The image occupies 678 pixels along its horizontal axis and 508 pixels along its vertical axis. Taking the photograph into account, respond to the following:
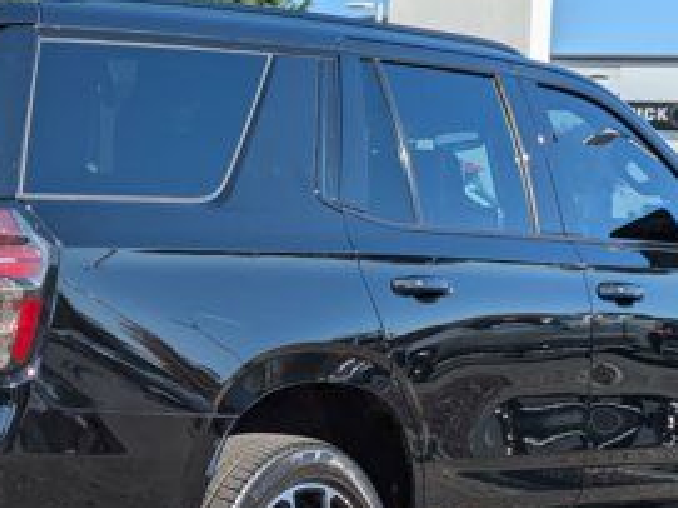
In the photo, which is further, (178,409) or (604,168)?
(604,168)

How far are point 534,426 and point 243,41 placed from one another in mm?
1486

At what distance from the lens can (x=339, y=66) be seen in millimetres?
6509

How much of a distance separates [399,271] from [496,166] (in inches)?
31.1

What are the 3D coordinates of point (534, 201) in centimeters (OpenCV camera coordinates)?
(59, -16, 712)

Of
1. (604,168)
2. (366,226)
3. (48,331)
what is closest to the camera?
(48,331)

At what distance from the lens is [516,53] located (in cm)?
738

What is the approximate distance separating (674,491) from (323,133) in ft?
6.50

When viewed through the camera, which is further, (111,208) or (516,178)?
(516,178)

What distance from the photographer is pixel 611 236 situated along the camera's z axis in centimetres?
744

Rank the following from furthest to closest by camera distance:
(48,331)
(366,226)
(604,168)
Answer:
(604,168)
(366,226)
(48,331)

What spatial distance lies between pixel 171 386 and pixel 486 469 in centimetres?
137

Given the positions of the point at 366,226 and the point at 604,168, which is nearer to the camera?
the point at 366,226

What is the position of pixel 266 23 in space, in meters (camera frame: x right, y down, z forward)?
(-0.20, -0.62, 6.36)

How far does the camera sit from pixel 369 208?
21.0 feet

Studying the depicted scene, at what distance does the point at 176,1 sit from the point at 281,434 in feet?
3.92

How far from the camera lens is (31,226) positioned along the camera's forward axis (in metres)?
5.39

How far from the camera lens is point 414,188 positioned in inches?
260

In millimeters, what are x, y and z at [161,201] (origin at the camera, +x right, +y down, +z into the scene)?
(-439, -131, 5764)

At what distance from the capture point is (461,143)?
22.6ft

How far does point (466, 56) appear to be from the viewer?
23.3 ft

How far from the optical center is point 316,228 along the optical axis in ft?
20.2

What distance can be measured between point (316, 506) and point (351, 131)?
105 cm
